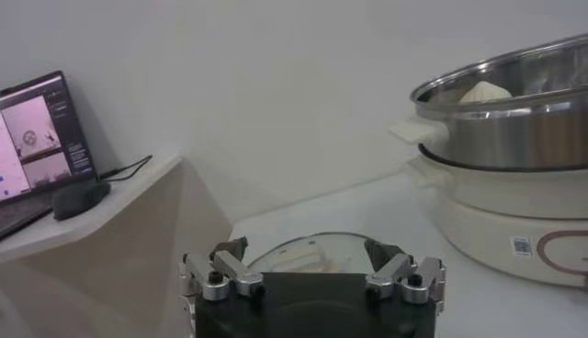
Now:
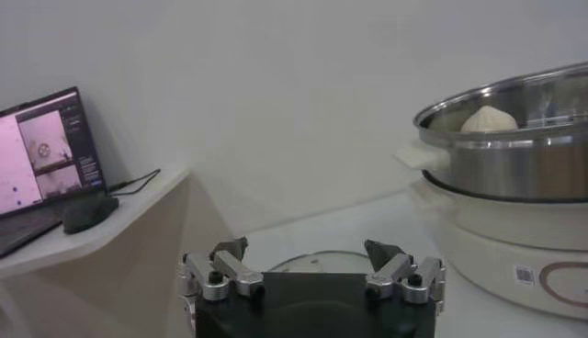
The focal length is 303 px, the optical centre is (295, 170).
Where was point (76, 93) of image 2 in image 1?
[61, 77]
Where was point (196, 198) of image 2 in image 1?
[189, 184]
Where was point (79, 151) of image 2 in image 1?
[67, 137]
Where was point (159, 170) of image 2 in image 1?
[151, 156]
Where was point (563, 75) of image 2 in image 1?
[560, 49]
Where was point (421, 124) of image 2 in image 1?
[418, 99]
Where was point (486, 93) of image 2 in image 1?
[483, 69]
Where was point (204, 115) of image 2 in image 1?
[195, 98]
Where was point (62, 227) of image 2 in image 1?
[52, 214]
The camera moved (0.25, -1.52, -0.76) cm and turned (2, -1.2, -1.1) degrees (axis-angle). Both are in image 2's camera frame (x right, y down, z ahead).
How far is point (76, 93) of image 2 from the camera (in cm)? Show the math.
Match in image 1: (61, 77)
Lens distortion: small
With the camera's turn undone = (61, 77) rotated by (-2, 1.2, 1.1) degrees = (75, 86)
Parallax in y = 86 - 93 = -7 px, too small to triangulate
Depth by eye ≈ 68.3 cm
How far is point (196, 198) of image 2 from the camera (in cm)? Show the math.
Match in image 1: (189, 184)
Lens distortion: small
With the camera's turn undone = (189, 184) rotated by (-2, 1.2, 1.1) degrees = (196, 193)
Parallax in y = 193 - 198 = -5 px, too small to triangulate
Depth by eye ≈ 75.8 cm
